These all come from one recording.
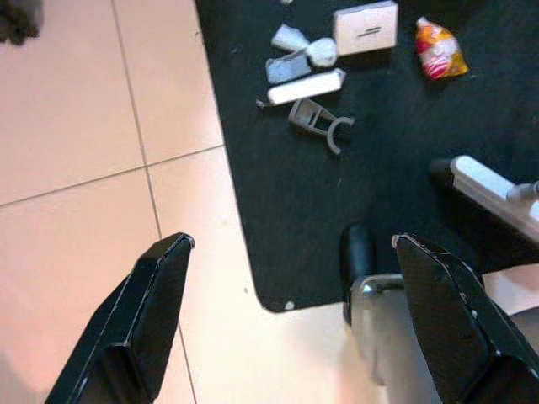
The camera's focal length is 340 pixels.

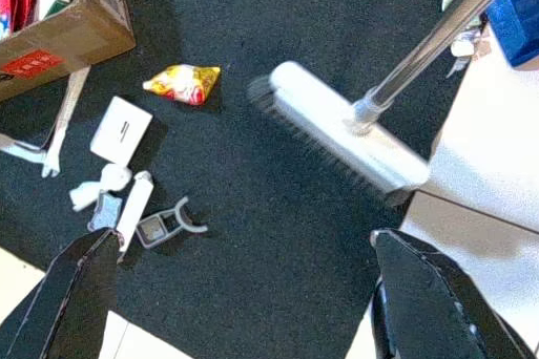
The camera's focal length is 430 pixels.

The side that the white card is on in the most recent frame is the left.
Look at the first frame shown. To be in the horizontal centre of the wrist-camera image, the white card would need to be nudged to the left.
